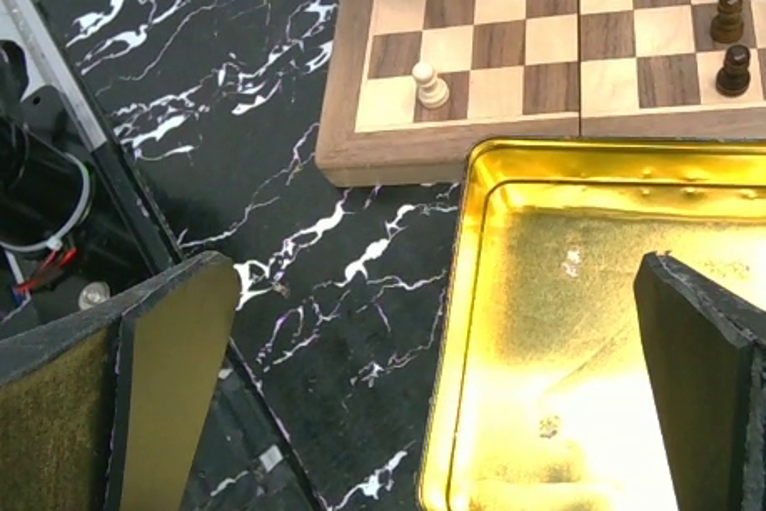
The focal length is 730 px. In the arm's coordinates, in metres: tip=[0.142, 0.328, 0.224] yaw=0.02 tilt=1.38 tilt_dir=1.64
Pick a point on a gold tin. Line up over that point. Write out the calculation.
Gold tin: pixel (543, 451)
Going straight down, the gripper lands at: (561, 433)
Offset right in the image: about -0.008 m
Offset up in the image: about -0.007 m
Image right, in the arm's axes = (cos(yaw), sin(yaw)) = (cos(0.02), sin(0.02)) = (1.000, 0.020)
Image up, in the arm's axes = (-sin(yaw), cos(yaw)) = (-0.020, 1.000)
Move = offset right * image right + offset up * image up = -0.008 * (1.000, 0.020) + (-0.007) * (-0.020, 1.000) = (-0.008, -0.007) m
Goal = tip + move = (0.142, 0.328) + (-0.008, -0.007) = (0.134, 0.321) m
Length of the move = sqrt((-0.008)^2 + (-0.007)^2) = 0.011 m
Lined up before moving (within 0.02 m)? 0.011 < 0.02, so yes
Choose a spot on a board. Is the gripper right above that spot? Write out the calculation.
Board: pixel (558, 17)
Going straight down, the gripper lands at: (561, 433)
Offset right in the image: about 0.017 m
Offset up in the image: about 0.213 m
Image right, in the arm's axes = (cos(yaw), sin(yaw)) = (cos(0.02), sin(0.02)) = (1.000, 0.020)
Image up, in the arm's axes = (-sin(yaw), cos(yaw)) = (-0.020, 1.000)
Move = offset right * image right + offset up * image up = 0.017 * (1.000, 0.020) + 0.213 * (-0.020, 1.000) = (0.013, 0.213) m
Goal = tip + move = (0.142, 0.328) + (0.013, 0.213) = (0.155, 0.541) m
Length of the move = sqrt(0.013^2 + 0.213^2) = 0.213 m
Lined up (within 0.02 m)? 0.213 >= 0.02, so no
